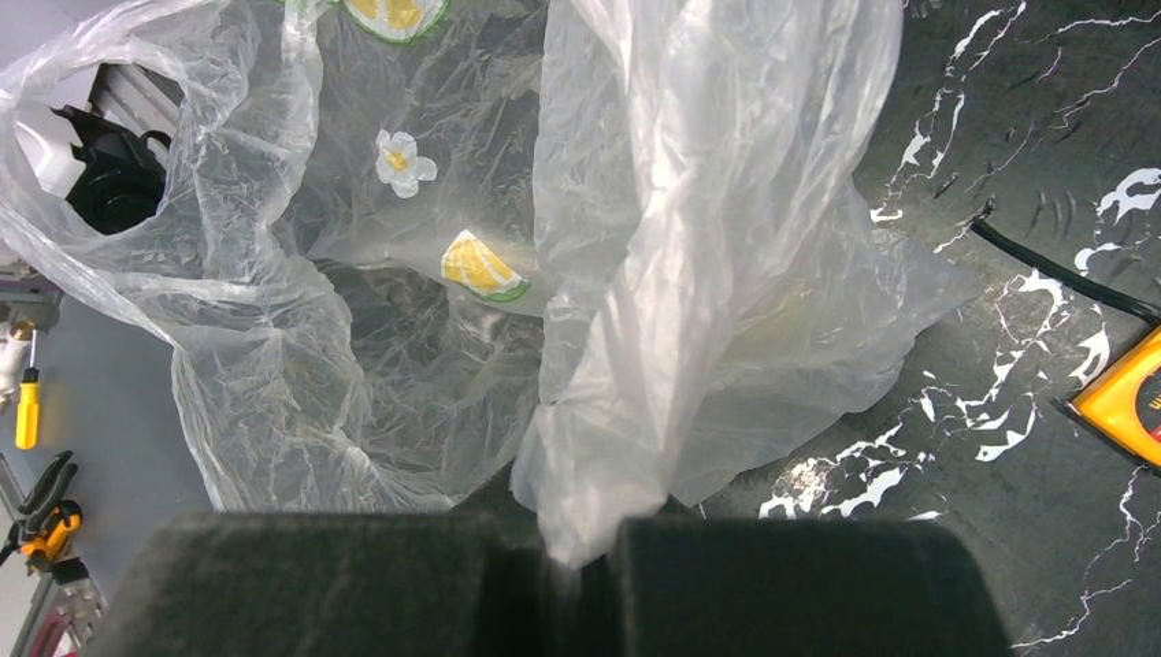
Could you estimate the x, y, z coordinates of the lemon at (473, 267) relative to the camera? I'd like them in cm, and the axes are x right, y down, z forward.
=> (-5.8, -3.6, 32.0)
